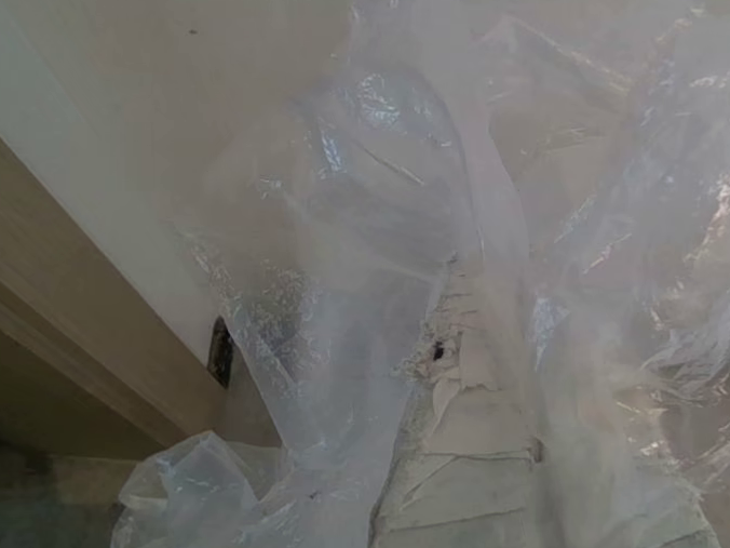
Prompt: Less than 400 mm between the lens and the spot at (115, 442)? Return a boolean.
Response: False

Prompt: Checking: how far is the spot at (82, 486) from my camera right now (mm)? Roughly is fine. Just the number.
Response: 769

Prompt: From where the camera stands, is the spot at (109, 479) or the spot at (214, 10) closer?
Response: spot at (214, 10)

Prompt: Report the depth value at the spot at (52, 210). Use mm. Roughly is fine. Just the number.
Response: 505

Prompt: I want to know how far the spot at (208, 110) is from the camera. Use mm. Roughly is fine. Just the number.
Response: 512

